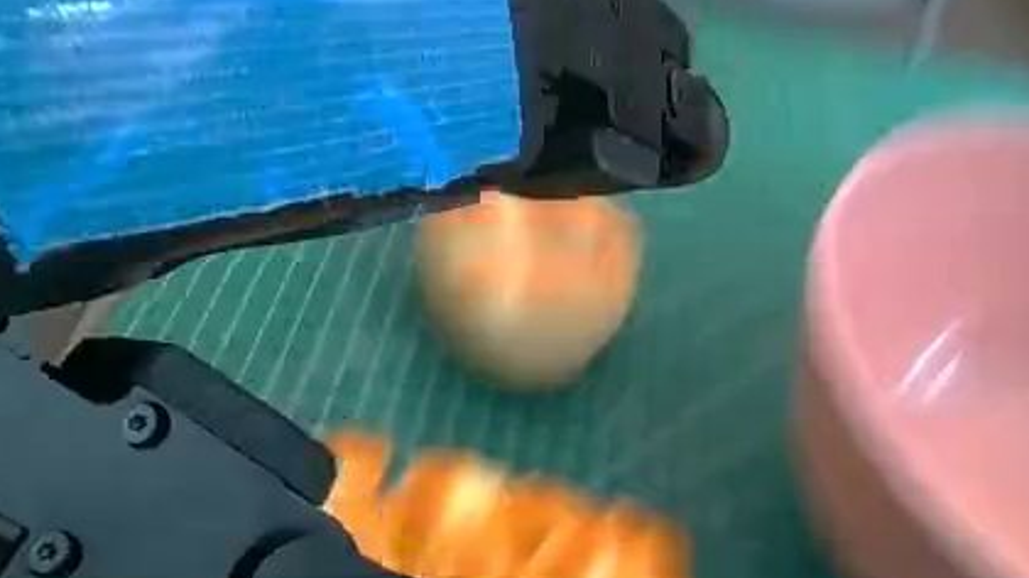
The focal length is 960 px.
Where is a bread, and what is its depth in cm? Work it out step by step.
Location: (525, 280)
Edge pixels: (423, 287), (633, 297)
Size in the image = sqrt((633 - 423)**2 + (297 - 287)**2) = 210 px
Real size ~ 6.7 cm
Distance = focal length * real size / size in the image = 960 * 6.7 / 210 = 30.6 cm
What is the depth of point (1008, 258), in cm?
31.8
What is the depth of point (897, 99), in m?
0.47
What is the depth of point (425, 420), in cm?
30.0
